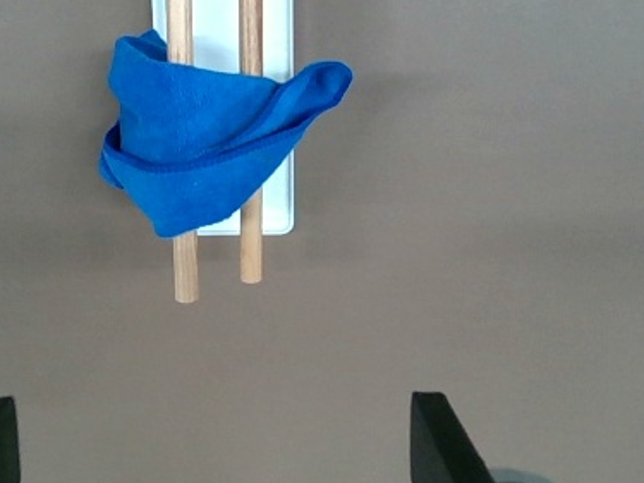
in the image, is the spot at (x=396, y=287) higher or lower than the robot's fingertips Higher.
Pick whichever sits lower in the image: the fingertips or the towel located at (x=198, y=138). The fingertips.
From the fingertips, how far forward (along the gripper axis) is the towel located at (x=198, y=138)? Approx. 23.2 cm.
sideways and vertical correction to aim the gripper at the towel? Left: 2.6 cm, up: 5.2 cm.
